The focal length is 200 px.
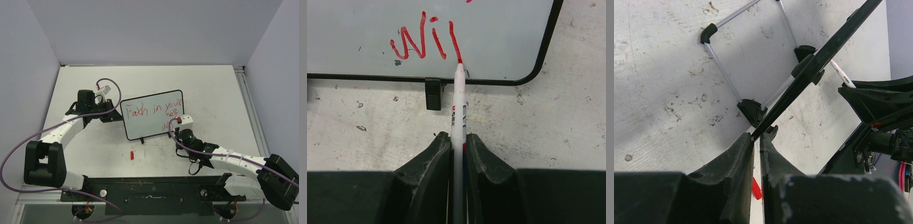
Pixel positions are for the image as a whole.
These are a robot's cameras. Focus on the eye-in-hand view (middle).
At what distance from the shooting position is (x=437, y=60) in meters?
0.161

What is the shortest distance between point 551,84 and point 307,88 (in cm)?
24.8

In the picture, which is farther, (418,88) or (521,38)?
(418,88)

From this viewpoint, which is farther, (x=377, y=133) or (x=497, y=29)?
(x=377, y=133)

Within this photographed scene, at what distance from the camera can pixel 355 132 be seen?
203mm

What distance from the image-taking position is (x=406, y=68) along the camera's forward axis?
0.559ft

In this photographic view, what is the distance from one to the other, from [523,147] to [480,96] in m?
0.064

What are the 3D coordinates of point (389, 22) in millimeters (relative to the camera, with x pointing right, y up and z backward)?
(-47, 63, -143)

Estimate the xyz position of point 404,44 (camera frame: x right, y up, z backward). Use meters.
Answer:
(-0.039, 0.051, -0.154)

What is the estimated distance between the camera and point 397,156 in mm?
198

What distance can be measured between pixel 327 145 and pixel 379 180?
0.687 feet

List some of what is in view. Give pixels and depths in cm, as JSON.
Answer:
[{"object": "red marker", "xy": [458, 100], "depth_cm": 14.0}]

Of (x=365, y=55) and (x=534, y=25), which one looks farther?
(x=365, y=55)

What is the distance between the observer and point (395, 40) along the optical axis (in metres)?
0.152

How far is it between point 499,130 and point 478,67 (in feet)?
0.218

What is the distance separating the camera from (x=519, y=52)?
14.8 centimetres

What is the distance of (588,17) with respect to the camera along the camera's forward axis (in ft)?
0.650

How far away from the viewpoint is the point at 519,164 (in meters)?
0.188
